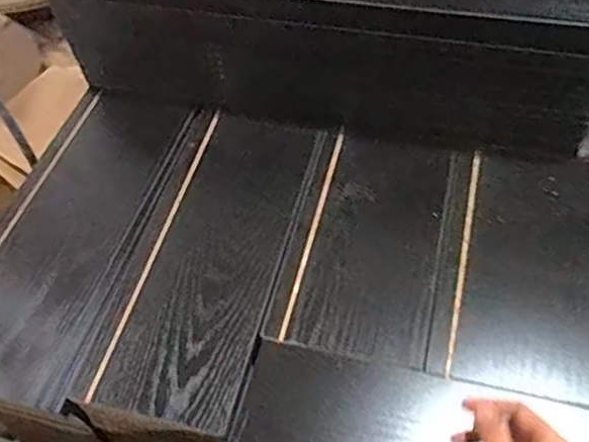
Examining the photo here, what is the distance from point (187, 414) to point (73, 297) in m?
0.201

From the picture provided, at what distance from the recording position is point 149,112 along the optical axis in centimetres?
88.3

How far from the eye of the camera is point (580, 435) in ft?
1.936

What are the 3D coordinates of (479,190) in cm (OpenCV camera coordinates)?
(22.6, -3.7, 76.4)

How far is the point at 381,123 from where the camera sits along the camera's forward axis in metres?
0.836

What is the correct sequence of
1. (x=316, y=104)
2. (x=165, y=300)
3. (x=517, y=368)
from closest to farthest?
(x=517, y=368) → (x=165, y=300) → (x=316, y=104)

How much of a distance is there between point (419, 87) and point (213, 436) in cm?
47.9

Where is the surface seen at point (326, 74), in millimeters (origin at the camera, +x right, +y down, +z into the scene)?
(42, -187, 808)

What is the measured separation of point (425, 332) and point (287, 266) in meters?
0.172

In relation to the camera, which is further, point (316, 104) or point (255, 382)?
point (316, 104)

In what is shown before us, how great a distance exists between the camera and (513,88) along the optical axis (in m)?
0.745

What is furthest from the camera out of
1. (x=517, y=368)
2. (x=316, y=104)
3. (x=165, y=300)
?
(x=316, y=104)

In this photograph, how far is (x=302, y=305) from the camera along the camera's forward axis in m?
0.698

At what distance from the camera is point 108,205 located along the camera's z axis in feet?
2.612

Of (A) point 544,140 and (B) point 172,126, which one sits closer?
(A) point 544,140

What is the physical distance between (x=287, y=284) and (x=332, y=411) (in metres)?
0.151

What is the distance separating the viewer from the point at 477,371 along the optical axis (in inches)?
25.22

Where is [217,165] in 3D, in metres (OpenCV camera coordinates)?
(-0.099, -0.072, 0.821)

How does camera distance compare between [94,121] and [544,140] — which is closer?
[544,140]

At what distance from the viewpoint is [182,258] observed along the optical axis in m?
0.746

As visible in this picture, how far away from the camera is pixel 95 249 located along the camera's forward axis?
0.760 metres

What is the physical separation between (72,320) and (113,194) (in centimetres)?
17.2

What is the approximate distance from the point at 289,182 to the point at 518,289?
303 mm
